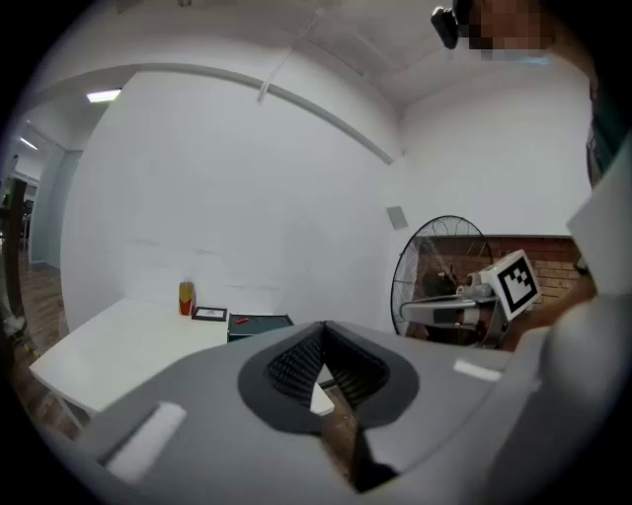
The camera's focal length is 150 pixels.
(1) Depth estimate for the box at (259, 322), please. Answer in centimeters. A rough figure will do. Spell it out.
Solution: fifty-one centimetres
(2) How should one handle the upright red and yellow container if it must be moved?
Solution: Grip its sides gently and keep it upright.
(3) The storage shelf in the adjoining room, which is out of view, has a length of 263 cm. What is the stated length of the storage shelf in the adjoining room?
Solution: 263 cm.
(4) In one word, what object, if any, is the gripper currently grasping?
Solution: Nothing.
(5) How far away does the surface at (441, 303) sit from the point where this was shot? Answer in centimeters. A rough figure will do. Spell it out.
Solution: fifteen centimetres
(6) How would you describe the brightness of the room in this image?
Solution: The room appears brightly lit.
